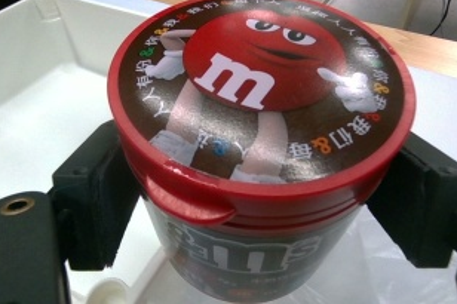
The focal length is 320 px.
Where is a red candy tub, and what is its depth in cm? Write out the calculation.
Position in the image: (261, 97)
Edge pixels: (123, 42), (353, 209)
Span in the image = sqrt((353 - 123)^2 + (209 - 42)^2) = 284 px
Real span: about 6.5 cm
Distance = focal length * real span / span in the image = 320 * 6.5 / 284 = 7.3 cm
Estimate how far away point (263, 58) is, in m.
0.076
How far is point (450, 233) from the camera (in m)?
0.071
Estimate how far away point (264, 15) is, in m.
0.088
